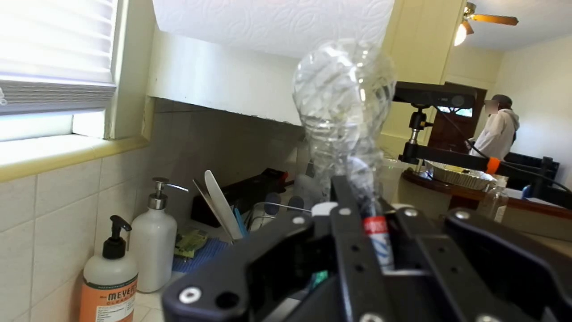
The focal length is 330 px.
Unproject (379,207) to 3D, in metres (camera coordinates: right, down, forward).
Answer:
(0.037, 0.019, 0.135)

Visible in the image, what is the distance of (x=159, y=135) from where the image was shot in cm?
67.0

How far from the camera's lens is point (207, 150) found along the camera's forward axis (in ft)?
3.267

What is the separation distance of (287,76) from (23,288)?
0.447 metres

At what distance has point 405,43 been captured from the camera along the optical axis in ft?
2.728

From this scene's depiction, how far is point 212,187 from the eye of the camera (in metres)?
0.510

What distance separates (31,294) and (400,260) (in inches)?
17.85

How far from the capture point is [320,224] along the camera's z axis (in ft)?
0.401

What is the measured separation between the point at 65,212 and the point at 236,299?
436mm

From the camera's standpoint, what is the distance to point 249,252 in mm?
101

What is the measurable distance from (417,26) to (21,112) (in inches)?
32.33

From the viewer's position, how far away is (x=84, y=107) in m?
0.443

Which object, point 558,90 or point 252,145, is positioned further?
point 558,90

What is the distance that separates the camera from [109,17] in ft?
1.569

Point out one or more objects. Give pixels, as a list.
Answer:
- bottle (343, 93)

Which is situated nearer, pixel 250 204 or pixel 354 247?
pixel 354 247

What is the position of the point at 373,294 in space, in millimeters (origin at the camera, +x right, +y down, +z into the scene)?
(20, 31, 76)

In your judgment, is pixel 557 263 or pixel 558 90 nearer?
pixel 557 263
